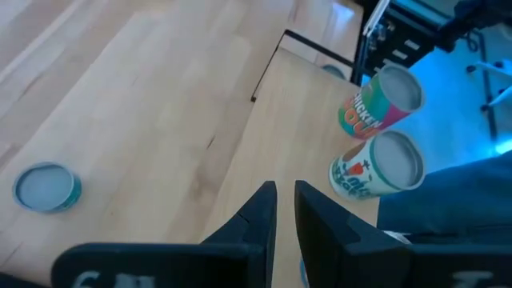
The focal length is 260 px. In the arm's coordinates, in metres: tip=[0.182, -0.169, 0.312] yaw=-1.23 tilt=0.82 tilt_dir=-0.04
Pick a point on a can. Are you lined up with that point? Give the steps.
Can: at (390, 98)
Spot straight below the gripper: (187, 238)
Error right in the image ≈ 0.178 m
Error up in the image ≈ 0.136 m
Image right, in the arm's axes = (cos(yaw), sin(yaw)) = (cos(-1.23), sin(-1.23)) = (0.334, -0.942)
Image up, in the arm's axes = (-sin(yaw), cos(yaw)) = (0.942, 0.334)
Move = error right * image right + error up * image up = 0.178 * (0.334, -0.942) + 0.136 * (0.942, 0.334) = (0.188, -0.122) m
New position = tip + move = (0.182, -0.169) + (0.188, -0.122) = (0.370, -0.291) m
Distance to move = sqrt(0.188^2 + (-0.122)^2) = 0.224 m
Lined up (within 0.02 m)? 0.224 >= 0.02, so no
